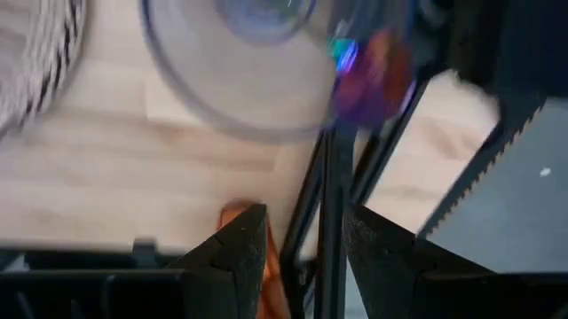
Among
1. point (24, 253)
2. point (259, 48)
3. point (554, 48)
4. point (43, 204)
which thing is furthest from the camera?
point (24, 253)

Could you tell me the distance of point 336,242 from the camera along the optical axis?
0.780ft

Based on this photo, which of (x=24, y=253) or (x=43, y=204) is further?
(x=24, y=253)

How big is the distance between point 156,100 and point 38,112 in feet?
0.316

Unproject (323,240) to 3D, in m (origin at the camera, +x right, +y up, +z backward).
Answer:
(0.035, -0.066, -0.242)

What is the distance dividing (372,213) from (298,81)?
181mm

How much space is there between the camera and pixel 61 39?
0.684 feet

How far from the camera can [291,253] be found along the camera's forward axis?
36.7cm

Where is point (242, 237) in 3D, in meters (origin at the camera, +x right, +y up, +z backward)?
(-0.010, -0.020, -0.075)

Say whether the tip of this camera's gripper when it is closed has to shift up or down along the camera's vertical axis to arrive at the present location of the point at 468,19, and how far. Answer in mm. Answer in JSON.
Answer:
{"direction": "up", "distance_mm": 71}

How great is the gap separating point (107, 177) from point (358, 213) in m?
0.287

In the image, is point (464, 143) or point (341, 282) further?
point (464, 143)

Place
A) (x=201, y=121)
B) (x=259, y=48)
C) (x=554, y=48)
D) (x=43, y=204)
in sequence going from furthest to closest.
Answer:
1. (x=43, y=204)
2. (x=201, y=121)
3. (x=259, y=48)
4. (x=554, y=48)

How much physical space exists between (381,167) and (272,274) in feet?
0.494

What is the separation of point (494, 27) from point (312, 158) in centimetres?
21.1

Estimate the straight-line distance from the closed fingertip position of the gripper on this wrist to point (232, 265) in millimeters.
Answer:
52

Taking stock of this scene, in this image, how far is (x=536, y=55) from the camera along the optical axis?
0.298 ft

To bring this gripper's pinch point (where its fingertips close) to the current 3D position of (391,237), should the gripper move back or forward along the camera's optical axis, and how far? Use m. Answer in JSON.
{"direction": "back", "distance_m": 0.035}

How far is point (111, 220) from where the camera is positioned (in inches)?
13.05

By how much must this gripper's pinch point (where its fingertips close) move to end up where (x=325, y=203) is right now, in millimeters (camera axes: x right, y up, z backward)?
(27, -17, -139)

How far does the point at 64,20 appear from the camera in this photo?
0.662 ft

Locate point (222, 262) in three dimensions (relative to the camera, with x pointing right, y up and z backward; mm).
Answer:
(-13, -22, -62)

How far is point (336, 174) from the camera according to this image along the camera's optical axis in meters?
0.246

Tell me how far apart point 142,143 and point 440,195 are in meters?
0.339

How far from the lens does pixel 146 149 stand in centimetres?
27.8

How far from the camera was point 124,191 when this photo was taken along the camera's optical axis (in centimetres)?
30.8

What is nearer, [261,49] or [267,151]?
[261,49]
